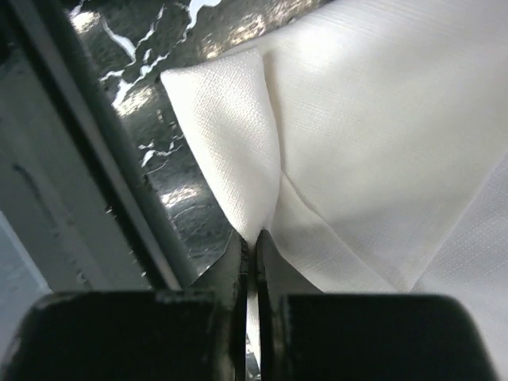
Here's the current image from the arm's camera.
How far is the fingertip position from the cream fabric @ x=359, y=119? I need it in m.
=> 0.070 metres.
